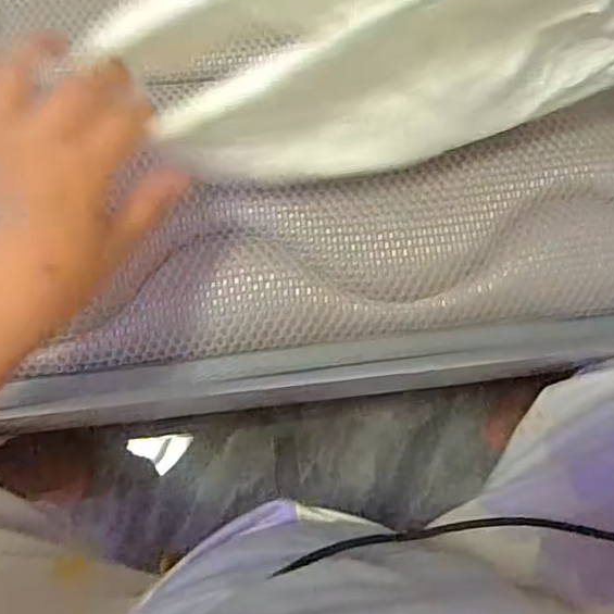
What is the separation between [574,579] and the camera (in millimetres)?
458

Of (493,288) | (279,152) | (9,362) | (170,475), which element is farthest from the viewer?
(170,475)

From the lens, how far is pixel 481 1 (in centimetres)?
28.4

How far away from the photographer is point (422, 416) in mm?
877

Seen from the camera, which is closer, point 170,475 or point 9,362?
point 9,362

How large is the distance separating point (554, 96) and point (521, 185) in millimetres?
63

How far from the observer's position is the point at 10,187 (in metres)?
0.244

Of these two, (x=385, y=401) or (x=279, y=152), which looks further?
(x=385, y=401)

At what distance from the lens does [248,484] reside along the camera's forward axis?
867 mm

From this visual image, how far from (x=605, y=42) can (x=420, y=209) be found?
0.449 ft

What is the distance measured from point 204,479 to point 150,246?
21.63 inches

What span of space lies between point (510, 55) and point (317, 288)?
0.169m

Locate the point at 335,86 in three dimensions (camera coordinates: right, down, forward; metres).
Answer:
(0.014, -0.111, 0.305)

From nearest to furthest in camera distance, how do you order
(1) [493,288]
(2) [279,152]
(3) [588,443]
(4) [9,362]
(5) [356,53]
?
(4) [9,362]
(5) [356,53]
(2) [279,152]
(1) [493,288]
(3) [588,443]

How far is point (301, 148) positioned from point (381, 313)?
0.116 meters

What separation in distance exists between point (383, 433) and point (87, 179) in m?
0.679

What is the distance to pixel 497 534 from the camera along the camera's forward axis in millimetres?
480

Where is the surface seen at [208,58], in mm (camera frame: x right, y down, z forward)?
(-48, -123, 298)

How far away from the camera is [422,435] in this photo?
0.875 m

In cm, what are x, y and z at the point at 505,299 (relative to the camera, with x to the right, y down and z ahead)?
(12.1, -0.7, 39.6)

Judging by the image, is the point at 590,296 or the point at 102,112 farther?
the point at 590,296

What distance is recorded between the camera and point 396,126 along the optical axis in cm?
33.4

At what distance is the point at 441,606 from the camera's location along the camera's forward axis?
31.4 centimetres
